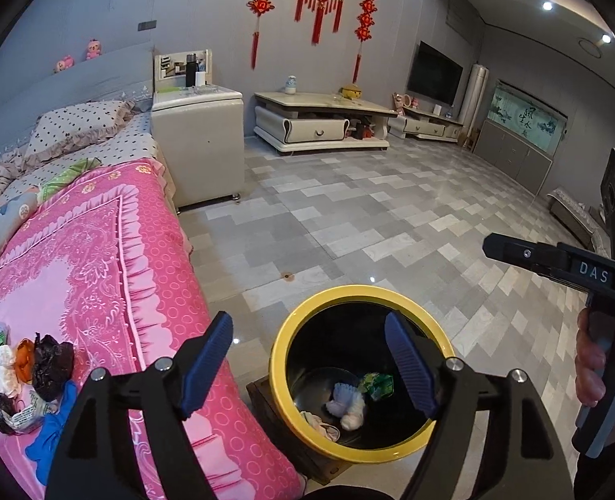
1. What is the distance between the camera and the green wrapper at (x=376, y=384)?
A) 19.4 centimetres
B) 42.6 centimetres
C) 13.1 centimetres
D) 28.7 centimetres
B
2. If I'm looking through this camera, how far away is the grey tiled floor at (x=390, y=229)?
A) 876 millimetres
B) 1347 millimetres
B
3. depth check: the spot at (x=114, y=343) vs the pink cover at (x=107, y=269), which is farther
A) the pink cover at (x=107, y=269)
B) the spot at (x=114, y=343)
A
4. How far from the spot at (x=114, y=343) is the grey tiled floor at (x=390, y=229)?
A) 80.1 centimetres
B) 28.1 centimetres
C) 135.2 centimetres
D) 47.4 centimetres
C
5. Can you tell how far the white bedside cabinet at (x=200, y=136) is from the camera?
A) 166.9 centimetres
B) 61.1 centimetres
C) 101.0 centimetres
C
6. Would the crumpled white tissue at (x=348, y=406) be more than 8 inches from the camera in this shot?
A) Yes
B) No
A
